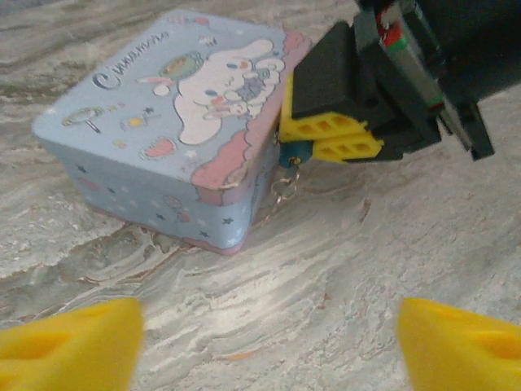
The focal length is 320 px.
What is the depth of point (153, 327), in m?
0.186
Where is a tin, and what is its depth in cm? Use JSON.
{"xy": [163, 122], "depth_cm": 18.4}
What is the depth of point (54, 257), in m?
0.211
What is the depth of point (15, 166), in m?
0.257
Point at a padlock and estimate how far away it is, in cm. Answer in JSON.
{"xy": [294, 152], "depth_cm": 19.1}
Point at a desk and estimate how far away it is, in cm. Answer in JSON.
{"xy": [326, 269], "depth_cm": 21.3}
